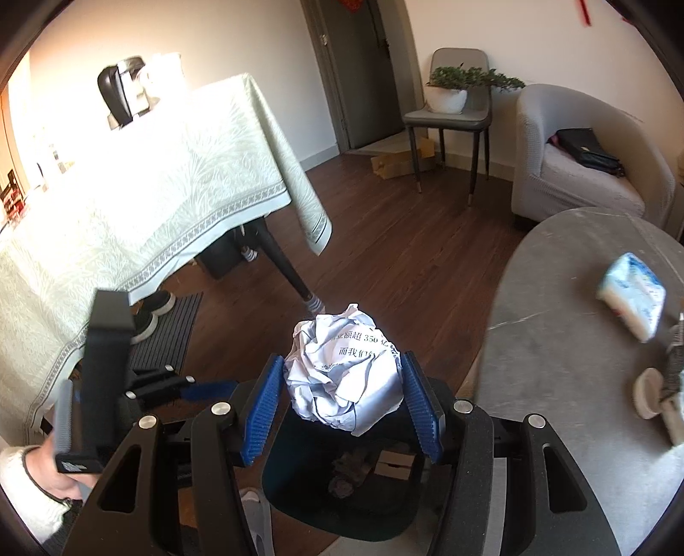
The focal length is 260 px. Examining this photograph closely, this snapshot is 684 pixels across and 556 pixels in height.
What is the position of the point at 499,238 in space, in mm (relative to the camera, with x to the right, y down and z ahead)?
(656, -206, 941)

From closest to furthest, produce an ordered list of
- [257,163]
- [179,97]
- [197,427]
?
1. [197,427]
2. [179,97]
3. [257,163]

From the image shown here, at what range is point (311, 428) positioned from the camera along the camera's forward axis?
0.432m

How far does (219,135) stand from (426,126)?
40.22 inches

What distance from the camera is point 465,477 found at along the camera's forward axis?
4.5 centimetres

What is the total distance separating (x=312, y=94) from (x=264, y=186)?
183.3 cm

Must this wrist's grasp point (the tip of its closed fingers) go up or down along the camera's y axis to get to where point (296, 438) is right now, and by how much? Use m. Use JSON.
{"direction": "down", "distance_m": 0.215}

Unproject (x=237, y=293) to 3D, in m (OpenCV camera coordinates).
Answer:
(-0.439, 0.022, 1.051)

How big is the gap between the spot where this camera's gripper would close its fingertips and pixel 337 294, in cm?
79.1

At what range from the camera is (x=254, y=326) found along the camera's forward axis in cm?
89.3

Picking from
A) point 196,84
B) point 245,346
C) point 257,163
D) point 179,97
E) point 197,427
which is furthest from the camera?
point 196,84

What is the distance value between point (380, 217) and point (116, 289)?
1109 mm

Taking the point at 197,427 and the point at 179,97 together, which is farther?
the point at 179,97

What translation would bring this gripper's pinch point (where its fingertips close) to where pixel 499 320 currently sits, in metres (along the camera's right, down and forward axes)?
(0.092, -0.017, 0.006)

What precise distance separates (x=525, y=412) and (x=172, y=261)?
0.518 meters

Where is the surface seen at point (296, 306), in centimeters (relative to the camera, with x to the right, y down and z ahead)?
(-15.8, 6.6, 92.1)

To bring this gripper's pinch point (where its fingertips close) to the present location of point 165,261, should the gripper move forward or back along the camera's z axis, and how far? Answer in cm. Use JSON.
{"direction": "forward", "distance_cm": 26.6}

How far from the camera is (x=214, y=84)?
0.316m

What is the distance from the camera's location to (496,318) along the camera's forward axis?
13.7cm

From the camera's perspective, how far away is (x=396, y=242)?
1.060m

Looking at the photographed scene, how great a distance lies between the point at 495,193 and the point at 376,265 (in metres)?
0.862

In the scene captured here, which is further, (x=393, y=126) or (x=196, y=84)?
(x=393, y=126)

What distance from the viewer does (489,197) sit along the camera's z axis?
3.862 feet

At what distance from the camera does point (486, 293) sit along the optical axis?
2.533ft

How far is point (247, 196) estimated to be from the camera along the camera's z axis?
45.6 centimetres

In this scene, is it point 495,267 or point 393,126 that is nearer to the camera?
point 495,267

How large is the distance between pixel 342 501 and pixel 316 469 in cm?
10.5
